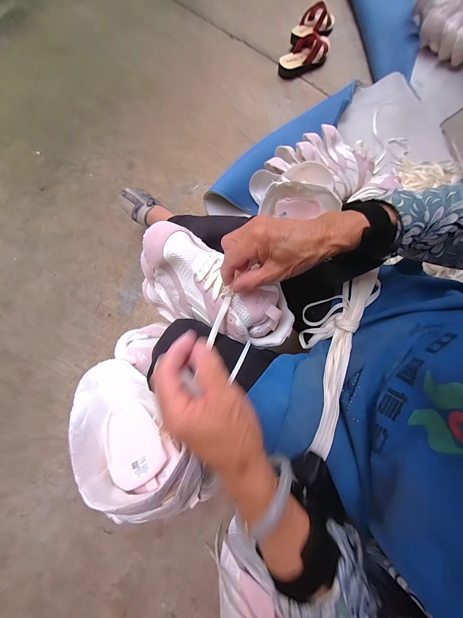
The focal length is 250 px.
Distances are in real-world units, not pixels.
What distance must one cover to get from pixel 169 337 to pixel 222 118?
0.912 metres

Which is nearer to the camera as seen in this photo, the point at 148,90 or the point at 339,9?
the point at 148,90

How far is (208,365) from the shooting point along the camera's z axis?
208 millimetres

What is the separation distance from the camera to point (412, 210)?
0.245 m

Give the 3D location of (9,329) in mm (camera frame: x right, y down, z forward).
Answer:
(-624, 58, 705)

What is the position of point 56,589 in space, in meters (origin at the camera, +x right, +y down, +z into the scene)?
(-0.411, 0.657, 0.593)

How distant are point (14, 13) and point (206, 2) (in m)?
0.813

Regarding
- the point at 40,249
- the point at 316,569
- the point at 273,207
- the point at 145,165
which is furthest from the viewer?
the point at 145,165

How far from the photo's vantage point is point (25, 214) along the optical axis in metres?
0.783

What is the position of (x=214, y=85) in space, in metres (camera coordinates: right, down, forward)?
(-0.064, -0.815, 0.915)

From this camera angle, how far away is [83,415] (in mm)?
367

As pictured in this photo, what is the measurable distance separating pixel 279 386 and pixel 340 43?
53.82 inches

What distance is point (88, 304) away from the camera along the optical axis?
0.727m

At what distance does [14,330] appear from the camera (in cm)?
70.3

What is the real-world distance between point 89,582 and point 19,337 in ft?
2.050

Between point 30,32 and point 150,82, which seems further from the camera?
point 30,32

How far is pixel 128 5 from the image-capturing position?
3.350 feet

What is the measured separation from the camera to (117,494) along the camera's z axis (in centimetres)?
33.9

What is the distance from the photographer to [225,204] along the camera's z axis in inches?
30.05

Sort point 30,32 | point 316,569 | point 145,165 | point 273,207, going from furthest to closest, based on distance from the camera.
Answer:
point 30,32
point 145,165
point 273,207
point 316,569

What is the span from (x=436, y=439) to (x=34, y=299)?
0.917m

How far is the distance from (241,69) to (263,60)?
0.127 metres

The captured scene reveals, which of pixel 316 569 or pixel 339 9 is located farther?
pixel 339 9
